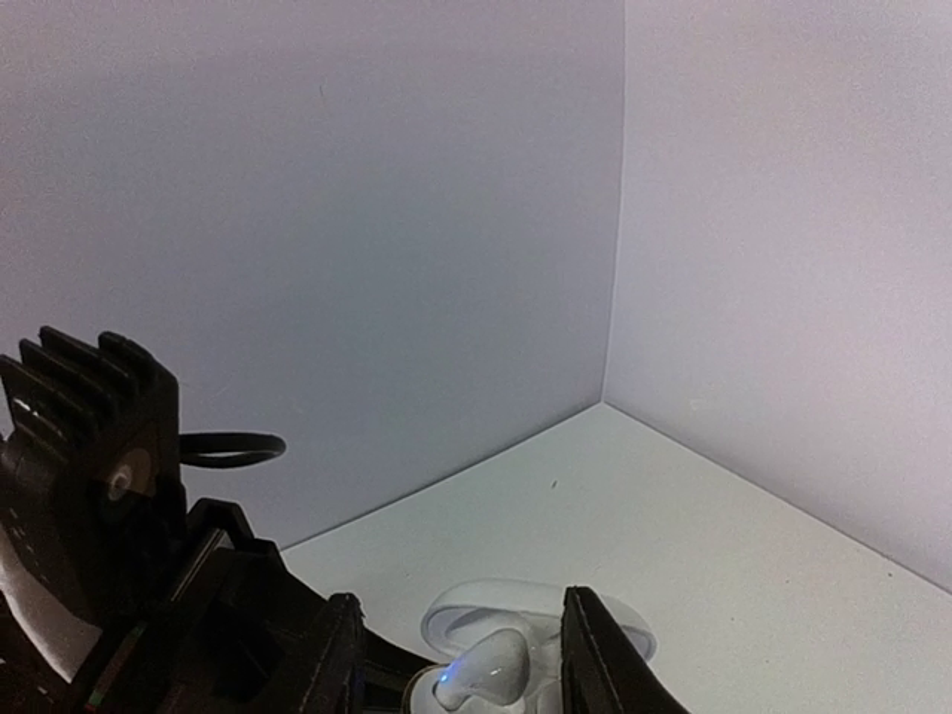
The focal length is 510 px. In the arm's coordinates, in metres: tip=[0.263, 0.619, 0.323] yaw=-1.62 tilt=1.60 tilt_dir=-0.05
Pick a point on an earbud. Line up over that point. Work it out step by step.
Earbud: at (491, 673)
Going straight down, the gripper lands at: (463, 651)
Offset right in the image ~ 0.006 m
Offset up in the image ~ -0.005 m
Image right, in the arm's axes = (cos(yaw), sin(yaw)) = (cos(-1.62), sin(-1.62)) = (-0.049, -0.999)
Image up, in the arm's axes = (-sin(yaw), cos(yaw)) = (0.999, -0.049)
Move = offset right * image right + offset up * image up = 0.006 * (-0.049, -0.999) + (-0.005) * (0.999, -0.049) = (-0.005, -0.006) m
New position = tip + move = (0.263, 0.619) + (-0.005, -0.006) = (0.258, 0.613) m
Length of the move = sqrt((-0.005)**2 + (-0.006)**2) = 0.008 m
Lined up already (within 0.02 m)? 0.008 < 0.02, so yes
